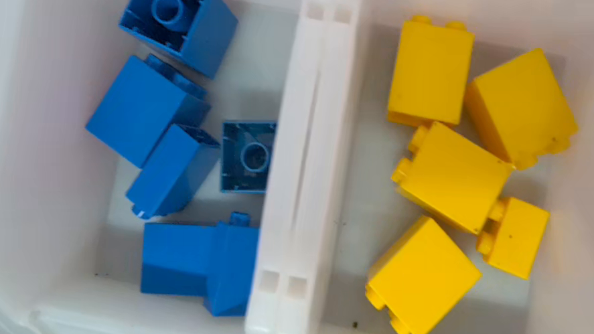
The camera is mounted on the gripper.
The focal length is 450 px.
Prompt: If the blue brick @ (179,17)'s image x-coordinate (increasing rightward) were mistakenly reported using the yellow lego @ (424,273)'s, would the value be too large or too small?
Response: Too large.

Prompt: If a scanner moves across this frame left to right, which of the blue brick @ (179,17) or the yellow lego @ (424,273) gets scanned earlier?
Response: The blue brick.

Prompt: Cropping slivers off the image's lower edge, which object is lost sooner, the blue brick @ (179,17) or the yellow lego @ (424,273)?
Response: The yellow lego.

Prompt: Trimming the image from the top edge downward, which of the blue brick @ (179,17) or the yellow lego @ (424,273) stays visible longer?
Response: The yellow lego.

